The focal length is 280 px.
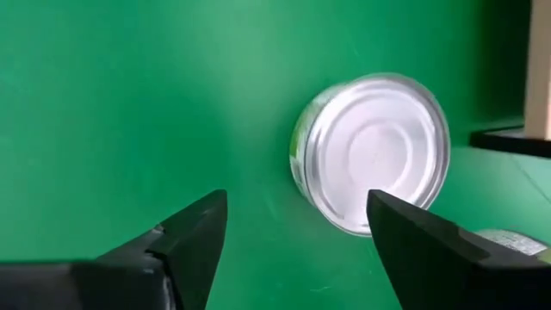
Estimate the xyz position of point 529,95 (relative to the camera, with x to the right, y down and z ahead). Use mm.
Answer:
(153, -35, 166)

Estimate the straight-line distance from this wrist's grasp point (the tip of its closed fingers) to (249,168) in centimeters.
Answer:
6.2

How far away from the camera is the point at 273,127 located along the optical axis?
0.17 meters

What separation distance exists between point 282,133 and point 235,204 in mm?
51

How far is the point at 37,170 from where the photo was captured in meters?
0.14

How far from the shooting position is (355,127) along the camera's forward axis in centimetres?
14.4

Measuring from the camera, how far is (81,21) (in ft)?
0.44

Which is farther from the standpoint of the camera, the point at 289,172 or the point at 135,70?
the point at 289,172

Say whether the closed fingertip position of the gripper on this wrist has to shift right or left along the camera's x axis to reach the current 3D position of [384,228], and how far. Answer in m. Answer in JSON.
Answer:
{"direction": "right", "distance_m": 0.029}

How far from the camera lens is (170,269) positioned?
0.06 metres

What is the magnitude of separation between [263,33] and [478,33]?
15.2cm

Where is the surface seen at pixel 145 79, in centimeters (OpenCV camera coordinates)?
(-6.8, -3.9, 14.6)

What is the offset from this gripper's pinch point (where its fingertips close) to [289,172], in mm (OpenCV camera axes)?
(-1, -7, 62)

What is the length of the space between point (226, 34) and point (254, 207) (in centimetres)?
10.0

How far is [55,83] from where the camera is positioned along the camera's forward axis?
0.14m

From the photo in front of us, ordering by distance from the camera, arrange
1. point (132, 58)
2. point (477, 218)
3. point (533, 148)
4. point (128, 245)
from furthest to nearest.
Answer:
point (477, 218) → point (533, 148) → point (132, 58) → point (128, 245)

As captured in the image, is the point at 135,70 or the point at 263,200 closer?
the point at 135,70

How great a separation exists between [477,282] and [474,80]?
0.613 feet

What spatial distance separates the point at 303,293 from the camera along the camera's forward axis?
0.610ft

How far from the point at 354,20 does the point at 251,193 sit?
0.399 ft

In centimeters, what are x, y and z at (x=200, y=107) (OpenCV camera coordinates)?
(-4.1, -2.6, 15.4)

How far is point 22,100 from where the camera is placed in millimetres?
134

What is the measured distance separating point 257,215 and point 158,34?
0.375 ft

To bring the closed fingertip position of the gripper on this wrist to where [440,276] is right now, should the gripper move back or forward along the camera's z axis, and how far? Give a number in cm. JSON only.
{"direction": "back", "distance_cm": 3.8}

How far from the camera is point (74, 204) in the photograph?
0.477 ft

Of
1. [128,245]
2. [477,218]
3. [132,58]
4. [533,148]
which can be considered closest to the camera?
[128,245]

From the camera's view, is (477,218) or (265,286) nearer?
(265,286)
